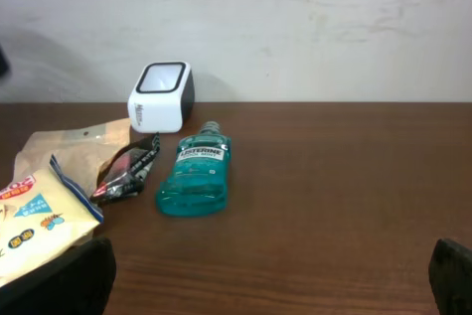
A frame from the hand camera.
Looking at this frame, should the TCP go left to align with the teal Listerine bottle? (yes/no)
yes
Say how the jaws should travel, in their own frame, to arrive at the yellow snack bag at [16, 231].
left by 8.8in, down by 4.8in, forward by 5.8in
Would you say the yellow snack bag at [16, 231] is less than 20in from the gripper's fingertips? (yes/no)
yes
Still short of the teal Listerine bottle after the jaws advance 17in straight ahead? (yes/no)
no
